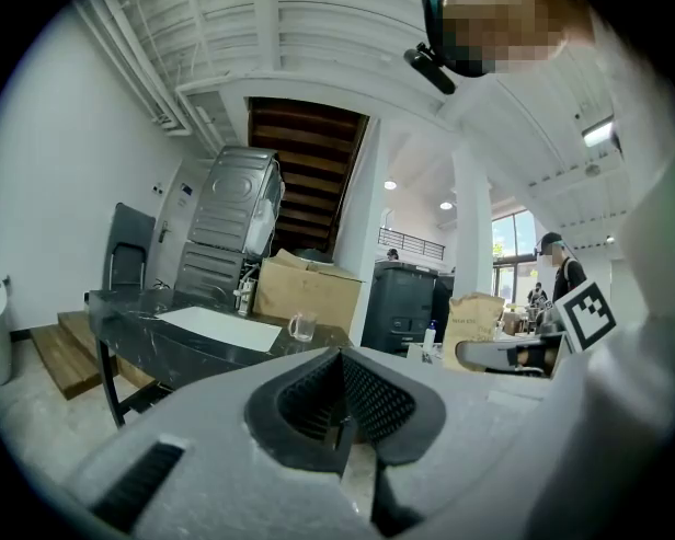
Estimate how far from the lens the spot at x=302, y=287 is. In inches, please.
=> It's roughly 32.0 inches from the lens.
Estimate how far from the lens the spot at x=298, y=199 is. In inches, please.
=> It's roughly 86.3 inches from the lens.
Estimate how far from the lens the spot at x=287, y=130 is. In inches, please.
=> It's roughly 59.4 inches from the lens.
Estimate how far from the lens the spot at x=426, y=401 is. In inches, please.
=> It's roughly 2.0 inches from the lens.
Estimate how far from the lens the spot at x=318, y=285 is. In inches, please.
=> It's roughly 32.2 inches from the lens.
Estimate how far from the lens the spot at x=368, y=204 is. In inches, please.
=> It's roughly 47.4 inches from the lens.
